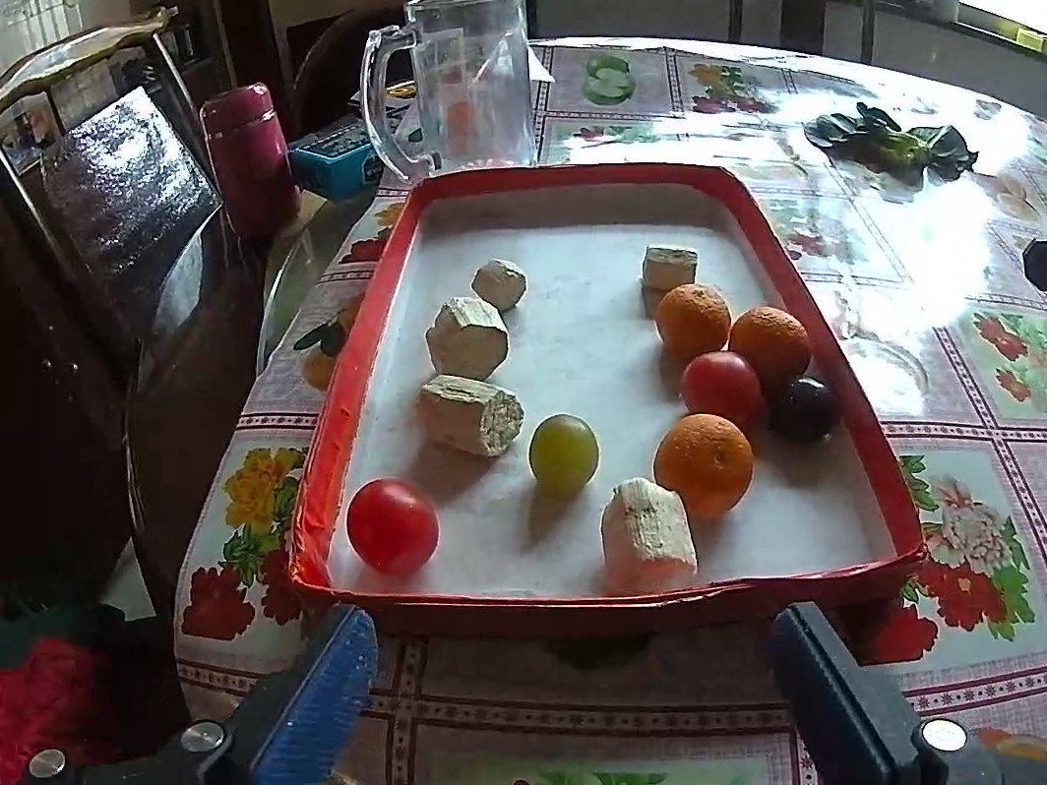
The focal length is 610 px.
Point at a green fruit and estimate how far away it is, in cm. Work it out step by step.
Pixel: (561, 453)
Opposite edges: (563, 415), (563, 495)
Apparent size = 495 − 415 = 80 px
Real size ≈ 2.8 cm
Depth = focal length × real size ÷ apparent size = 610 × 2.8 ÷ 80 = 21.4 cm
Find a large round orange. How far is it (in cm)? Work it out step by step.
Pixel: (703, 462)
Opposite edges: (671, 428), (740, 498)
Apparent size = √((740 − 671)² + (498 − 428)²) = 98 px
Real size ≈ 3.3 cm
Depth = focal length × real size ÷ apparent size = 610 × 3.3 ÷ 98 = 20.5 cm
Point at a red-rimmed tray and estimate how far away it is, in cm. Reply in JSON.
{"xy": [824, 529], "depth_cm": 20.8}
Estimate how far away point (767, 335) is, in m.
0.238
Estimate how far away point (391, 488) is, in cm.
19.2
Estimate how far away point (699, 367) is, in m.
0.232
